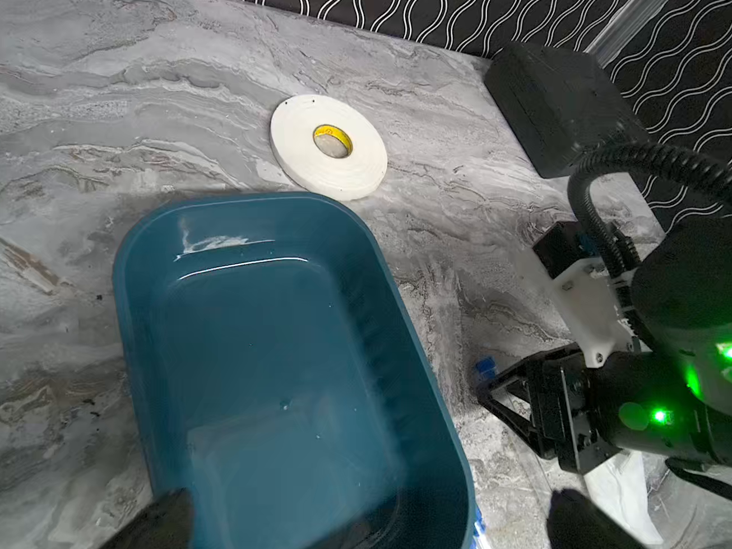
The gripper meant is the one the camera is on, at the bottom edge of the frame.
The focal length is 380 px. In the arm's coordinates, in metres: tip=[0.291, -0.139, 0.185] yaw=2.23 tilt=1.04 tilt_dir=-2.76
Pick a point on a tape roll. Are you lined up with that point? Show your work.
Tape roll: pixel (310, 116)
Spot straight below the gripper: (259, 522)
Offset right in the image ~ 0.002 m
Offset up in the image ~ 0.339 m
Image right, in the arm's axes = (cos(yaw), sin(yaw)) = (cos(2.23), sin(2.23)) = (-0.612, 0.790)
Image up, in the arm's axes = (-sin(yaw), cos(yaw)) = (-0.790, -0.612)
Move = offset right * image right + offset up * image up = 0.002 * (-0.612, 0.790) + 0.339 * (-0.790, -0.612) = (-0.269, -0.206) m
Target = tip + move = (0.291, -0.139) + (-0.269, -0.206) = (0.022, -0.345) m
Length of the move = sqrt((-0.269)**2 + (-0.206)**2) = 0.339 m
Lined up (within 0.02 m)? 0.339 >= 0.02, so no
